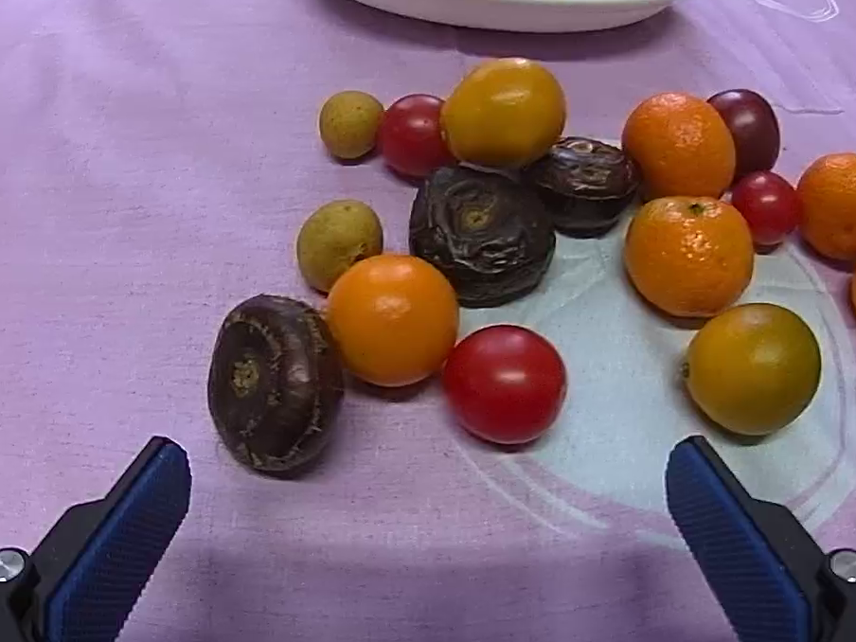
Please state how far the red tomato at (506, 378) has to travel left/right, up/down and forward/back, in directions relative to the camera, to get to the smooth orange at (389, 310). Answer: 0.028 metres left; 0.016 metres up; 0.005 metres forward
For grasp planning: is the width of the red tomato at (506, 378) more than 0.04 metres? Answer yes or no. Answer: no
